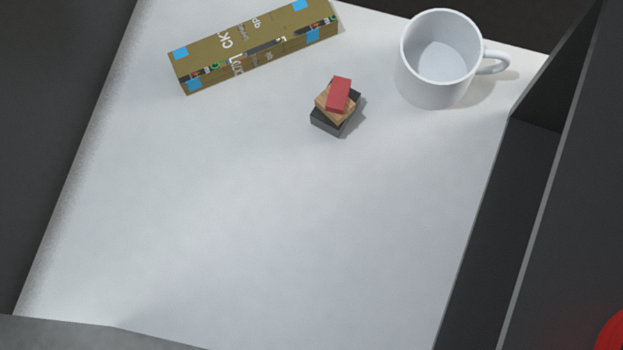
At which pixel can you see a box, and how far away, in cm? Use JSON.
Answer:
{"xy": [252, 44], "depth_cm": 79.0}

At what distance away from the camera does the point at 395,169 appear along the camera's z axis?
2.578 ft

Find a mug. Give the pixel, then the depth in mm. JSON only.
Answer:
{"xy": [441, 59], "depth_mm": 813}

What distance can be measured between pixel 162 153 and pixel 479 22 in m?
0.718

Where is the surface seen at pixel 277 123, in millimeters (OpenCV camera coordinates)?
(-40, -60, 804)

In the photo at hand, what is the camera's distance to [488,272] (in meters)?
0.738

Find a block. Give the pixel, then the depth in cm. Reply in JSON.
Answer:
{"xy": [338, 94], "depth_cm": 74.2}

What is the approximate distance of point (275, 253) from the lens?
766 mm

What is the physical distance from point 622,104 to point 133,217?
1.735 ft

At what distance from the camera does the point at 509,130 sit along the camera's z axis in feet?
2.550

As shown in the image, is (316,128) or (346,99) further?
(316,128)

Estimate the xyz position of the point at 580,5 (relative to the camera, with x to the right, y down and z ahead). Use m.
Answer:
(0.437, -0.275, 1.123)

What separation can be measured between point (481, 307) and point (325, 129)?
260 millimetres

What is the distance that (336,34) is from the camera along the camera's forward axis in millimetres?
829

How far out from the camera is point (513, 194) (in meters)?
0.759

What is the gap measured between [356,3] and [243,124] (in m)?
0.621

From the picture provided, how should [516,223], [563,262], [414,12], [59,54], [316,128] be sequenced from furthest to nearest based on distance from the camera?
[414,12] → [316,128] → [516,223] → [59,54] → [563,262]

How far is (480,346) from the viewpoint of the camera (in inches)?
28.34

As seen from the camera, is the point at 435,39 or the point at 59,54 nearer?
the point at 59,54

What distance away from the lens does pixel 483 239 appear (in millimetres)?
747
